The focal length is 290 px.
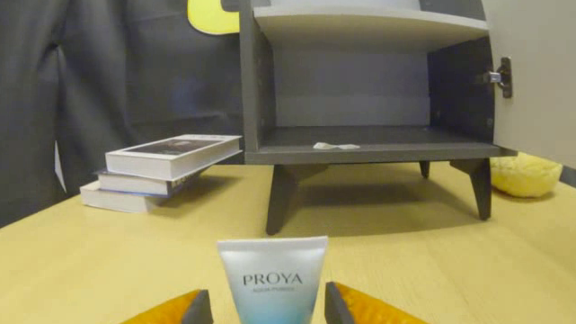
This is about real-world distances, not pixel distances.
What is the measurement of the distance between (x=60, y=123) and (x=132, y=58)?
10.7cm

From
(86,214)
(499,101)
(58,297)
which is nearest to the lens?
(58,297)

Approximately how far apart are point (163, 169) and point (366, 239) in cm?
9.7

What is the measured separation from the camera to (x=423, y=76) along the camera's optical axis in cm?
16.7

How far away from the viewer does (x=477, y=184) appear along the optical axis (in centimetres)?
11.5

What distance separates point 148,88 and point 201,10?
94mm

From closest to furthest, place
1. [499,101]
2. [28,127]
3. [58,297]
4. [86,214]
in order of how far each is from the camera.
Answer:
1. [58,297]
2. [499,101]
3. [86,214]
4. [28,127]

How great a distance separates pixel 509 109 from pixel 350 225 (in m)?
0.089

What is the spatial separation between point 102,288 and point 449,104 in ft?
0.622

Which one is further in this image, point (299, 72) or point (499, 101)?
point (299, 72)

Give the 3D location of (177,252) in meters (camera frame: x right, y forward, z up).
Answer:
(-0.043, 0.103, -0.041)

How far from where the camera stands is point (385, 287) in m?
0.081

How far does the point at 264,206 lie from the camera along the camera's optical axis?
15.3cm

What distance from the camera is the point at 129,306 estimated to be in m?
0.067

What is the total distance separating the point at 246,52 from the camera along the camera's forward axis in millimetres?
92

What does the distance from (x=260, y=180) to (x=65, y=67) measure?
0.235 meters

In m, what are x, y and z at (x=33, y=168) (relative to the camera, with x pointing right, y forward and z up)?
(-0.236, 0.190, -0.010)

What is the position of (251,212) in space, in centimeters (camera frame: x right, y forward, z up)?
(-1.9, 14.5, -3.0)

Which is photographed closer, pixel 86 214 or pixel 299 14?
pixel 299 14

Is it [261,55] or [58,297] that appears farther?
[261,55]

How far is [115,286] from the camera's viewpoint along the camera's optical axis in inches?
2.96

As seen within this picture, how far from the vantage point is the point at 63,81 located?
21.0 cm

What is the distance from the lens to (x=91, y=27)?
20.5cm
